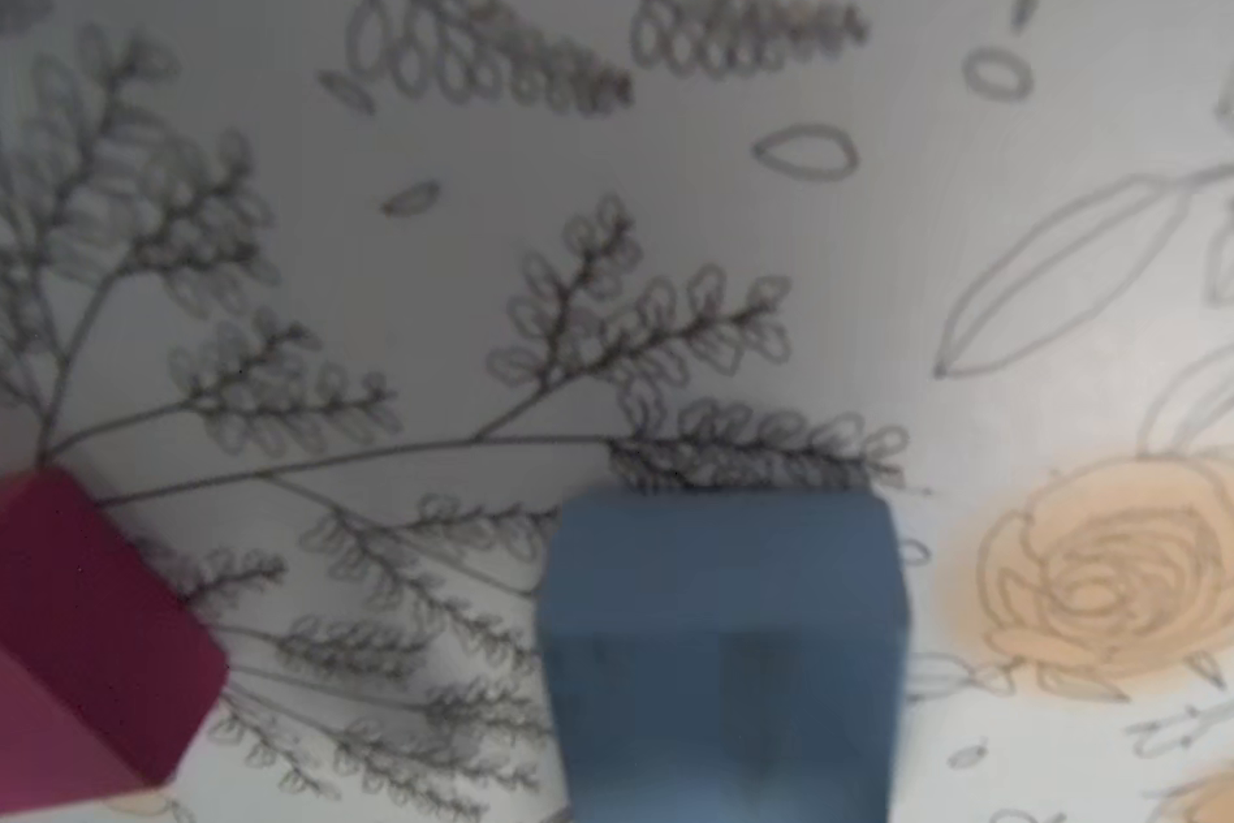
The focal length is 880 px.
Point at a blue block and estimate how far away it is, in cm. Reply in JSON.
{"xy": [724, 611], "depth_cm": 6.8}
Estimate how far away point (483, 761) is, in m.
0.102
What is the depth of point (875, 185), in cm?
6.2
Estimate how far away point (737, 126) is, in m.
0.061
